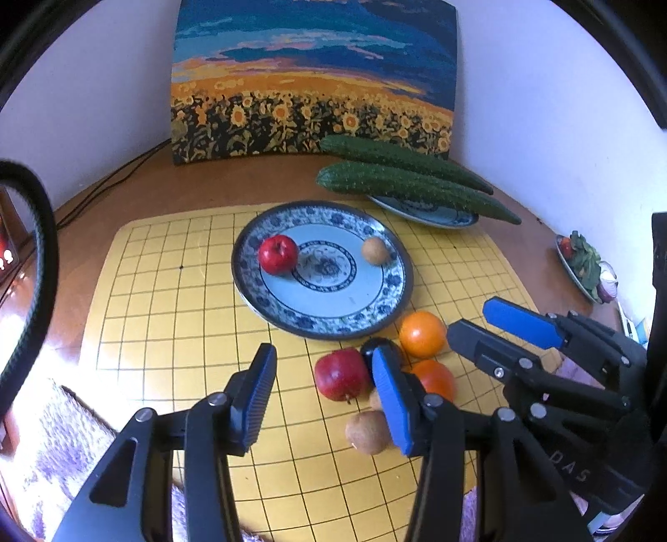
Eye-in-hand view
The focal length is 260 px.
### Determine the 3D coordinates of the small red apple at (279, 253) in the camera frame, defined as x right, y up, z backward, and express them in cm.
(-3.2, 2.2, -17.9)

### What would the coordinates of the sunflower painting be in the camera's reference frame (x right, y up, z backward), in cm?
(-8.0, 29.9, -26.9)

